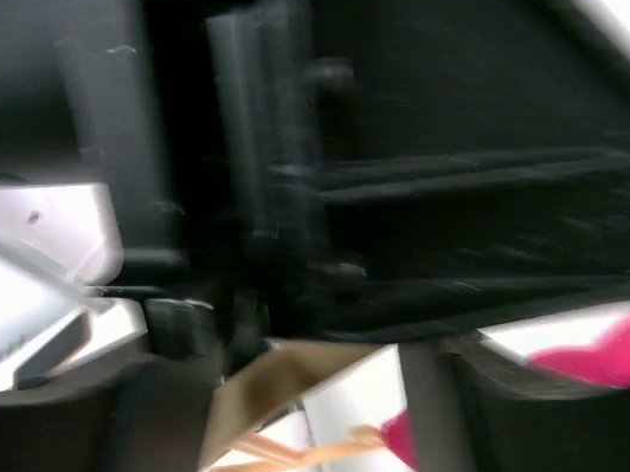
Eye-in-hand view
which farther the point at (115,315) or the point at (130,88): The point at (115,315).
depth order the point at (339,47) vs the point at (96,323) - farther: The point at (96,323).
distance camera to the point at (360,398): 48 centimeters.
camera-to-point at (145,408) distance: 8 centimeters.
spatial distance the point at (265,77) to the point at (145,408): 6 centimeters.
